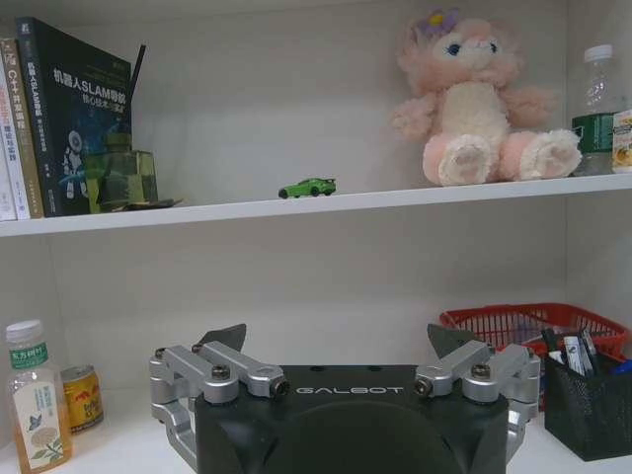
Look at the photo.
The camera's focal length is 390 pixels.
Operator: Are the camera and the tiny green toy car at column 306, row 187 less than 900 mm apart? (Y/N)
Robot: Y
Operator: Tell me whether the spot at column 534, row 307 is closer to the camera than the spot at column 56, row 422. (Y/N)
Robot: N
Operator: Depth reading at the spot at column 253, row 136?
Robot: Somewhere near 692 mm.
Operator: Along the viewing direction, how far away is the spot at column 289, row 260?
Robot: About 721 mm from the camera.
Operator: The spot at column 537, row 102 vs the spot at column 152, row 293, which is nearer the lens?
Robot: the spot at column 537, row 102
